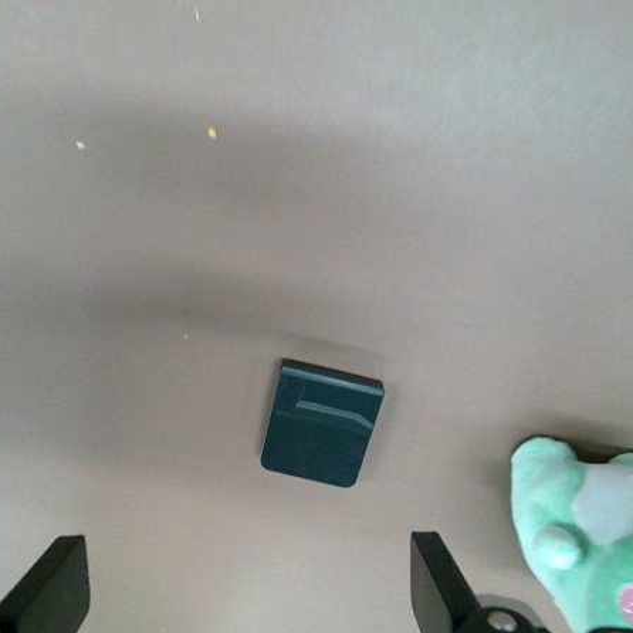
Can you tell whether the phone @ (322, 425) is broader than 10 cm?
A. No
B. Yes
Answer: A
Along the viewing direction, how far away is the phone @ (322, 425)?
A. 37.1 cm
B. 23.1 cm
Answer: A
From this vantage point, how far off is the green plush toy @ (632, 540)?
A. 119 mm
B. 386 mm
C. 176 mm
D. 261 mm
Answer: D
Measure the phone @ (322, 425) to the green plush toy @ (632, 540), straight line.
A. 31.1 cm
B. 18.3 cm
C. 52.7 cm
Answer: B
